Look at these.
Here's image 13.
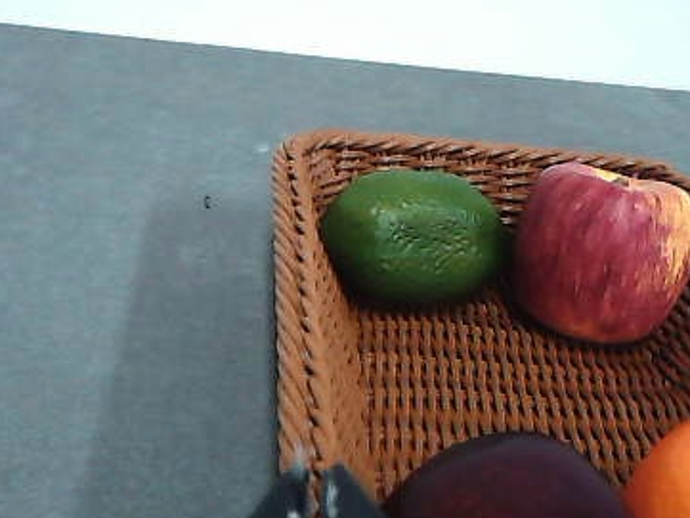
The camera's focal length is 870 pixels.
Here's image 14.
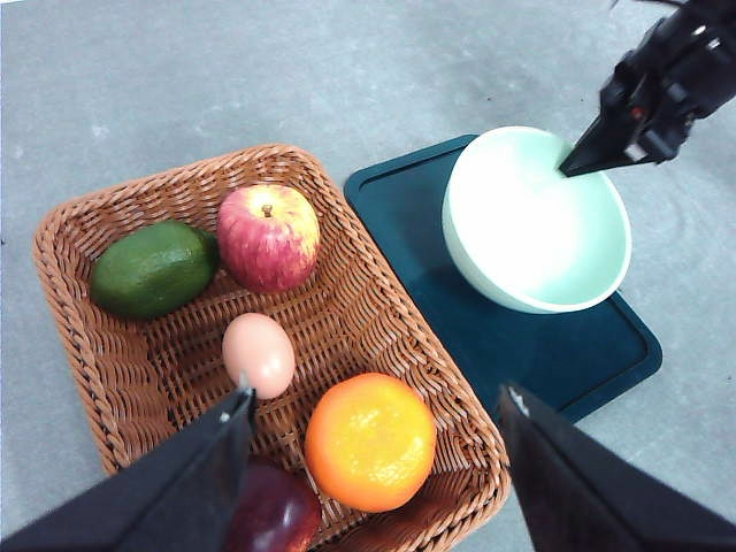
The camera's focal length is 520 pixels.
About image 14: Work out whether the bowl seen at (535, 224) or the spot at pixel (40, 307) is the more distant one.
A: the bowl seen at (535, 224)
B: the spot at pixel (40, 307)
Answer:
A
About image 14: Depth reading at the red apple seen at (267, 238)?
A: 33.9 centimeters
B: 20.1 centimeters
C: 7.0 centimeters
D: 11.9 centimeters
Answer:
A
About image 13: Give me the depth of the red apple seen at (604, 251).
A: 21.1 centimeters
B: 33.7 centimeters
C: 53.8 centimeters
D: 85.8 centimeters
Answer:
B
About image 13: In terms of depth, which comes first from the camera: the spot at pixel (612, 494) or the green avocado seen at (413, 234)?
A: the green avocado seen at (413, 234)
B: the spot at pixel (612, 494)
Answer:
B
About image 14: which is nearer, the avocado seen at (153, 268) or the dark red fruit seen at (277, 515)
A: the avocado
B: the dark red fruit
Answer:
B
